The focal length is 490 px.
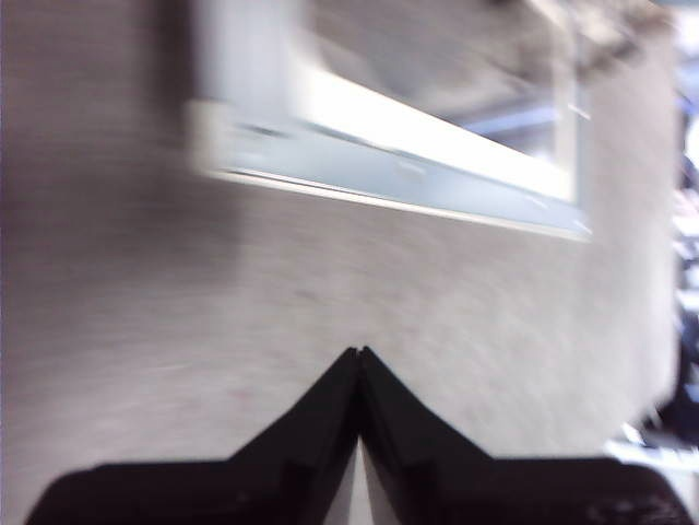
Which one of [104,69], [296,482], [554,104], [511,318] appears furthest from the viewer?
[554,104]

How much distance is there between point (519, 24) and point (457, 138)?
0.650 ft

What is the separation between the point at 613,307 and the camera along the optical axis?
547 mm

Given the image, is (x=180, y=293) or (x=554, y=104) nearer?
(x=180, y=293)

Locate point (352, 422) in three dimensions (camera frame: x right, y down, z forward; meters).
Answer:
(-0.001, 0.034, 0.107)

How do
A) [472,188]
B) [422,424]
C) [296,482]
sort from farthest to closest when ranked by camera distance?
[472,188], [422,424], [296,482]

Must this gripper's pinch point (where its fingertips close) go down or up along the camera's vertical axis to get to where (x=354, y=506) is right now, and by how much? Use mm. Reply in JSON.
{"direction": "down", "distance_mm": 89}

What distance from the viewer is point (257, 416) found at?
7.81 inches

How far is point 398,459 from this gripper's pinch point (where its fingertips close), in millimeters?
46

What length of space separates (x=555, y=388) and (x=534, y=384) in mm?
44

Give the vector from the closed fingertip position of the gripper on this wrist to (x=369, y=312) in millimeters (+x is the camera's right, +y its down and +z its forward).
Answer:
(5, -5, 125)

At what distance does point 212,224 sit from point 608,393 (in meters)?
0.512

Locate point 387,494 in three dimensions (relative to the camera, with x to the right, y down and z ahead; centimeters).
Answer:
(0.5, 4.0, 8.6)

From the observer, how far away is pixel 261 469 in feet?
0.190

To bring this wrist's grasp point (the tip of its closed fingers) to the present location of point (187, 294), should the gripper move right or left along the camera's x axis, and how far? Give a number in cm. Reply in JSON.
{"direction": "left", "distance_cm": 6.1}

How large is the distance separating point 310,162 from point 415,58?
5.69 inches

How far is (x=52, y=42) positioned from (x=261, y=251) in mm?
95

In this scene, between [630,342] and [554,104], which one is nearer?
[554,104]

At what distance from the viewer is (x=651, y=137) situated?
0.655 meters

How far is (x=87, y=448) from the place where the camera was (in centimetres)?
15.2

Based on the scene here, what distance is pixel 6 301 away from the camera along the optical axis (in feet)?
0.444

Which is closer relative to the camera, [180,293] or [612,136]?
[180,293]

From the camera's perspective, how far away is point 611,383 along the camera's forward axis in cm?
55.0

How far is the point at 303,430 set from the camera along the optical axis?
0.088 metres

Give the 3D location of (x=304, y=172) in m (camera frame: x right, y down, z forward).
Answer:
(-0.017, -0.029, 0.158)

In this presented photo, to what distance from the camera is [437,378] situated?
29.5 cm

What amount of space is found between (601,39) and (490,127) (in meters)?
0.129
